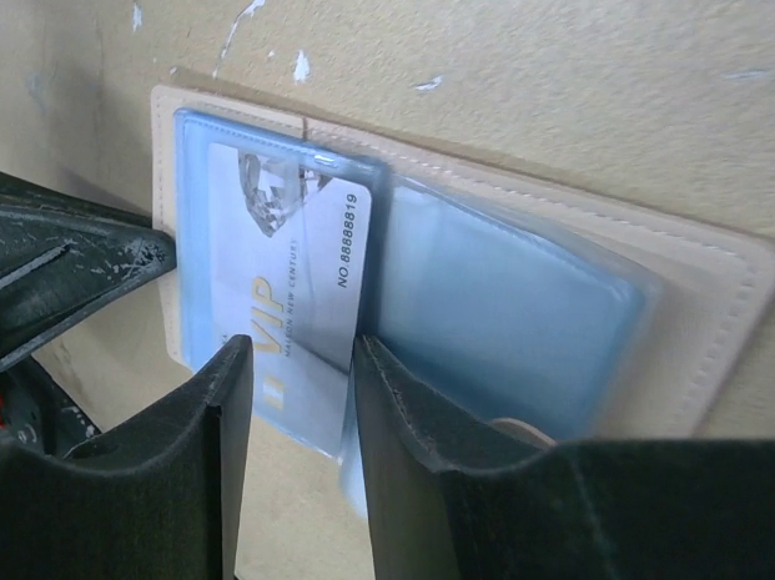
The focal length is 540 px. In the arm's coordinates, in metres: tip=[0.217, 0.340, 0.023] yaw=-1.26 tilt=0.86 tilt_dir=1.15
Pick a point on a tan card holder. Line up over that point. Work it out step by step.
Tan card holder: pixel (719, 267)
Spot straight below the gripper: (315, 338)
Error right in the image ~ 0.085 m
Error up in the image ~ 0.038 m
Image right, in the arm's axes = (cos(yaw), sin(yaw)) = (cos(-1.26), sin(-1.26)) = (0.306, -0.952)
Image up, in the arm's axes = (-sin(yaw), cos(yaw)) = (0.952, 0.306)
Move = error right * image right + error up * image up = 0.085 * (0.306, -0.952) + 0.038 * (0.952, 0.306) = (0.062, -0.069) m
New position = tip + move = (0.217, 0.340) + (0.062, -0.069) = (0.279, 0.271) m
Length of the move = sqrt(0.062**2 + (-0.069)**2) = 0.093 m
Lined up before moving (within 0.02 m)? 0.093 >= 0.02, so no
